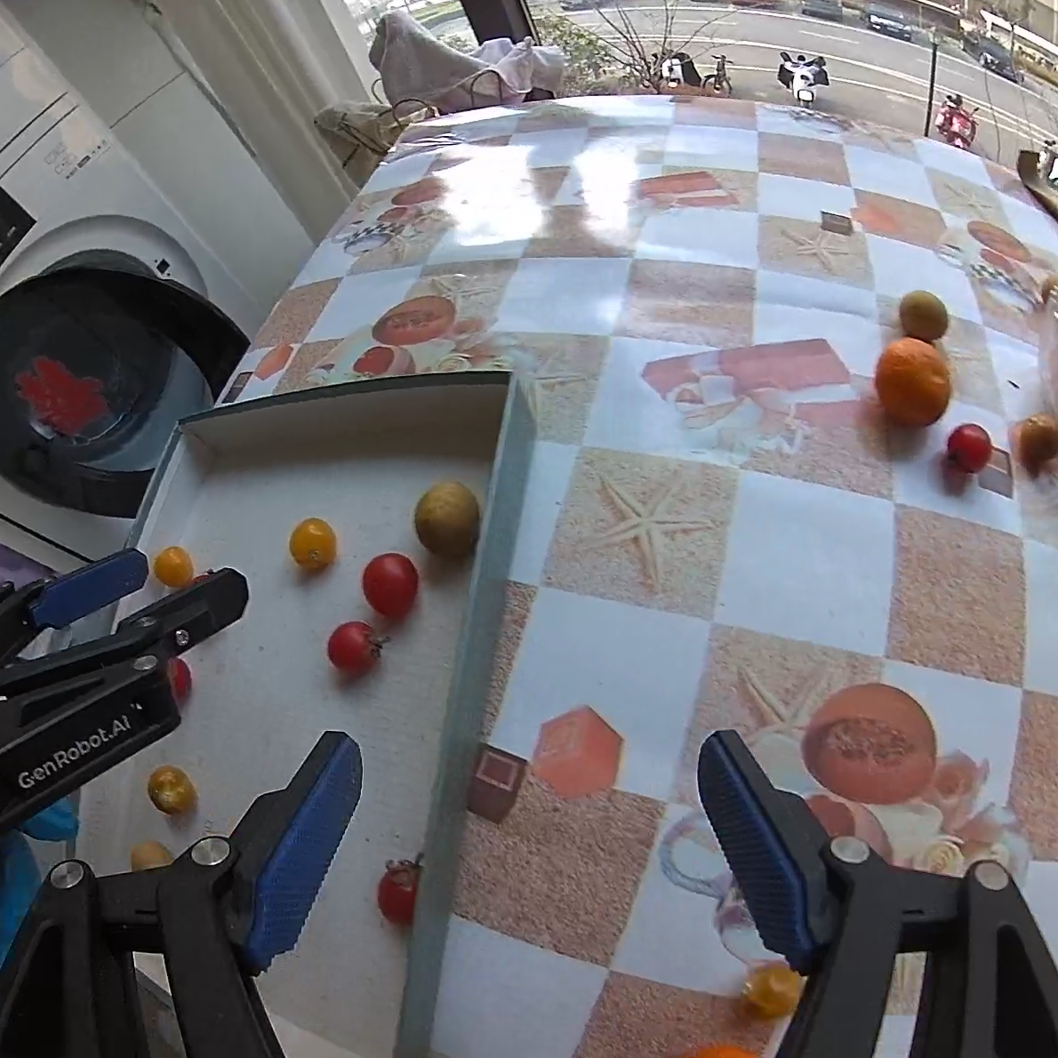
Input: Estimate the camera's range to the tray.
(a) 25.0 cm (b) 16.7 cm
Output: a
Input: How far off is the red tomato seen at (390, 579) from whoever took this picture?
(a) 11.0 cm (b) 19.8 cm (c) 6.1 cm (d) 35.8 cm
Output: b
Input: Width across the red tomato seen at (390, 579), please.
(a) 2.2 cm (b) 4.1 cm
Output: a
